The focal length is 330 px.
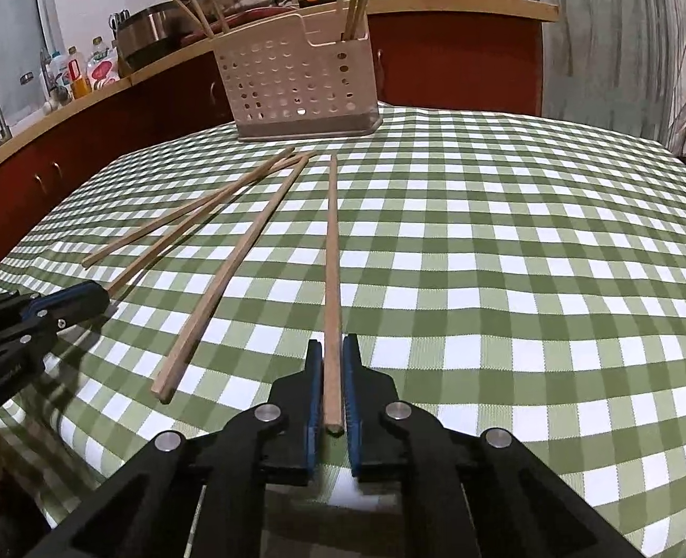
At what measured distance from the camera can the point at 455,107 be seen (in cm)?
58.0

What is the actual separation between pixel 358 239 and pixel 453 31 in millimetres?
569

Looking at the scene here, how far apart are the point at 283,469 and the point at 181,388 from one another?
84mm

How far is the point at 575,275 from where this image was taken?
13.9cm

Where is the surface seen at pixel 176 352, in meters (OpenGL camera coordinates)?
(-0.076, -0.034, -0.132)

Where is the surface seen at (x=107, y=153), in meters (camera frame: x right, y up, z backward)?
(-0.679, 0.361, -0.703)

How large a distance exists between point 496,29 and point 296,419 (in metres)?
0.694

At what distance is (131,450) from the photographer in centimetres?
10.2

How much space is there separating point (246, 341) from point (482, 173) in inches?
8.17

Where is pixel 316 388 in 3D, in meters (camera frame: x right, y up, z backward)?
(-0.008, -0.034, -0.096)

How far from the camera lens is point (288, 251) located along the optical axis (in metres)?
0.188

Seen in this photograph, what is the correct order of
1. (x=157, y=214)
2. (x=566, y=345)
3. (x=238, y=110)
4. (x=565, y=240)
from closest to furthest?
1. (x=566, y=345)
2. (x=565, y=240)
3. (x=157, y=214)
4. (x=238, y=110)

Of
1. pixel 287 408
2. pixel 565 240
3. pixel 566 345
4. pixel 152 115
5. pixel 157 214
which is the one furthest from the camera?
pixel 152 115

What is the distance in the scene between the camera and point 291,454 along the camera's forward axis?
7.0 cm

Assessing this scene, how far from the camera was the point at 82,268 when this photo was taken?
22.0cm

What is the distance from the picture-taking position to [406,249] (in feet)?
0.572

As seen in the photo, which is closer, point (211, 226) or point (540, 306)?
point (540, 306)

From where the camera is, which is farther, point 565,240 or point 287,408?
point 565,240

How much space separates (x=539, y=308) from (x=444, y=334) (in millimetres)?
49

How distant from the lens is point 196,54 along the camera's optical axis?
608 mm

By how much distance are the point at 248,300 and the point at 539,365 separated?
140 millimetres

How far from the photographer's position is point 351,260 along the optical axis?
174mm

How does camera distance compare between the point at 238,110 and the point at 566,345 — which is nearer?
the point at 566,345
